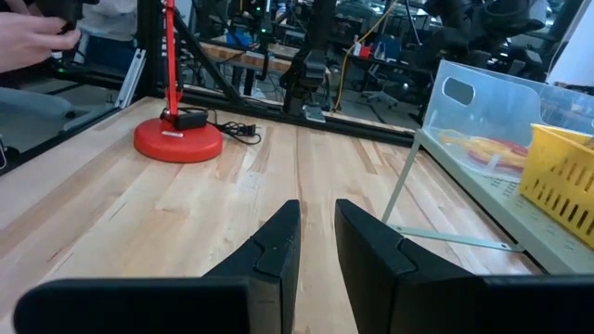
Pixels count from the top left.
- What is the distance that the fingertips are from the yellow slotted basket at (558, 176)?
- 22.9 cm
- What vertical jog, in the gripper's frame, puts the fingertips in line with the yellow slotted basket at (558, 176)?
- down: 3.5 cm
